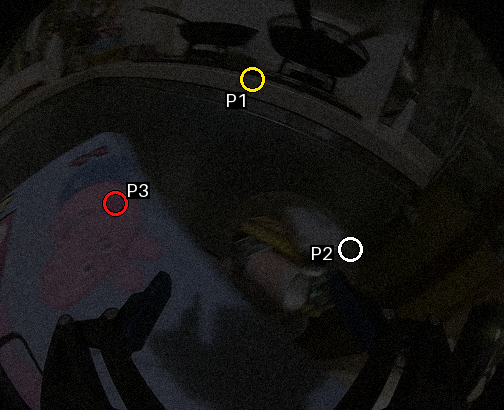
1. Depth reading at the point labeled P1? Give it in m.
0.346 metres
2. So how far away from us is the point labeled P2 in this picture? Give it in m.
0.299 metres
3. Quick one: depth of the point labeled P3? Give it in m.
0.199 metres
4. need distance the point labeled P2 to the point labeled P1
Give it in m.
0.400 metres
